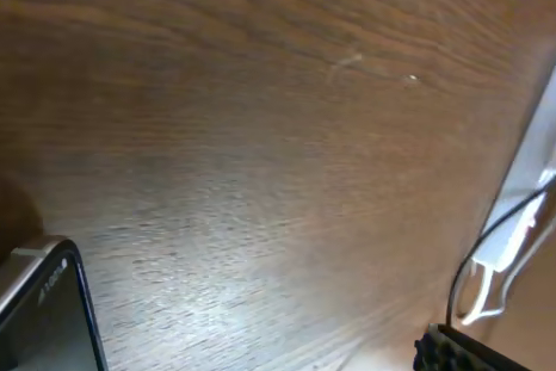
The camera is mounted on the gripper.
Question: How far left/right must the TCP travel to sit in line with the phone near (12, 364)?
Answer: Roughly 0.042 m left for the phone near (12, 364).

